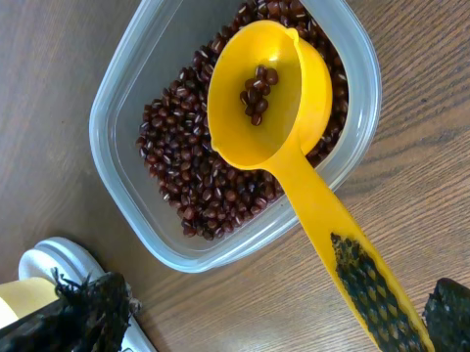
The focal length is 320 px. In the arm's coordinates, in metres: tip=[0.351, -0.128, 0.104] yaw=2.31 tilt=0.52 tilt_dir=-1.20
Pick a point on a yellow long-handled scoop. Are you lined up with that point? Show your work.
Yellow long-handled scoop: pixel (301, 123)
Spot straight below the gripper: (317, 252)
Gap right in the picture ≈ -0.013 m
Gap up in the picture ≈ 0.046 m
Picture right, in the arm's axes = (cos(yaw), sin(yaw)) = (cos(2.31), sin(2.31)) = (-0.674, 0.739)
Picture up, in the arm's axes = (-sin(yaw), cos(yaw)) = (-0.739, -0.674)
Move = gap right × picture right + gap up × picture up = -0.013 × (-0.674, 0.739) + 0.046 × (-0.739, -0.674) = (-0.025, -0.041) m
Target = tip + move = (0.351, -0.128) + (-0.025, -0.041) = (0.326, -0.169) m
Length of the move = √((-0.025)² + (-0.041)²) = 0.048 m
Lined up (within 0.02 m)? 0.048 ≥ 0.02, so no
